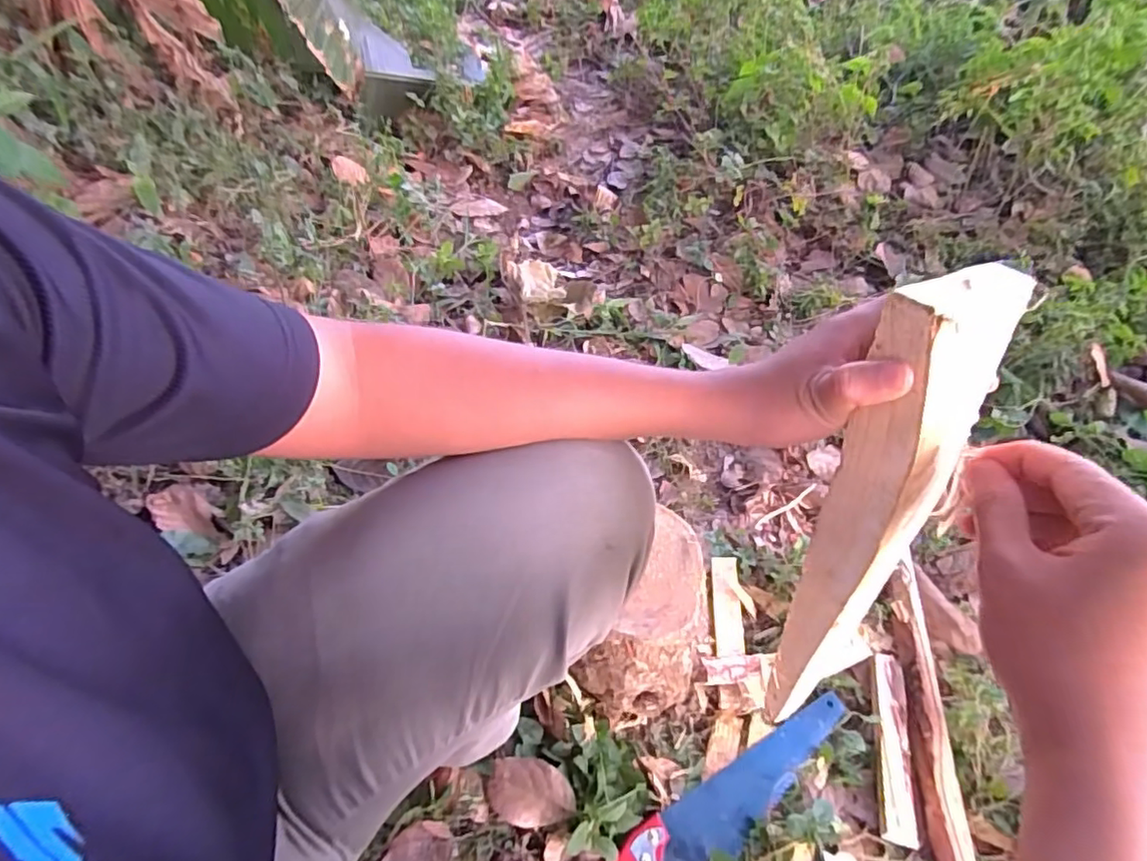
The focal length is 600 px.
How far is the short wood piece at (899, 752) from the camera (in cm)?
74.0
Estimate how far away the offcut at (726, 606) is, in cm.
84.4
